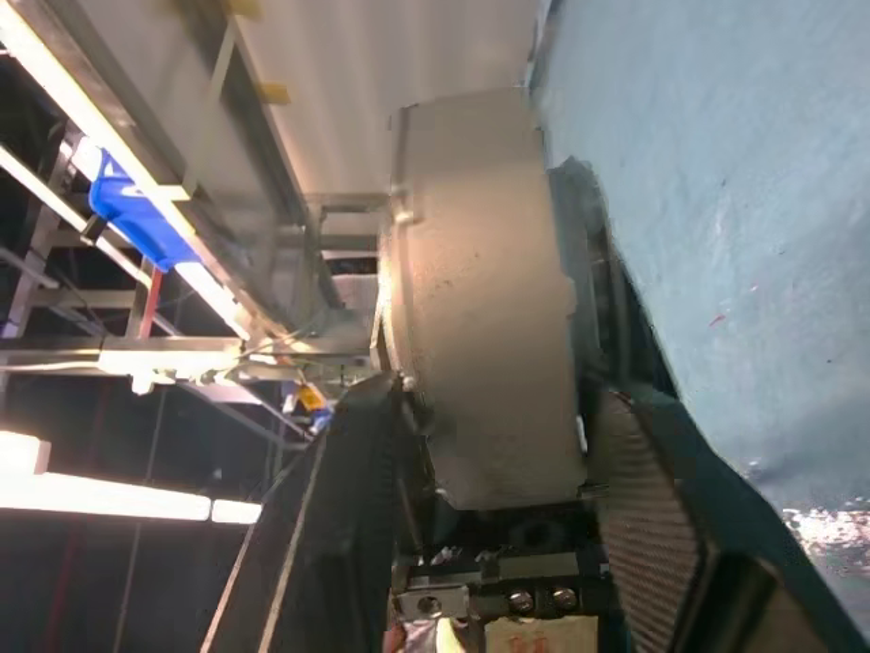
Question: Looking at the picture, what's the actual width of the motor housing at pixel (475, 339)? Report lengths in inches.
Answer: 1.2

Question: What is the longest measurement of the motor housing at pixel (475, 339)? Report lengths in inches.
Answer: 3.1

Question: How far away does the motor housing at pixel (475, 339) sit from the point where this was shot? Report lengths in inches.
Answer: 3.4

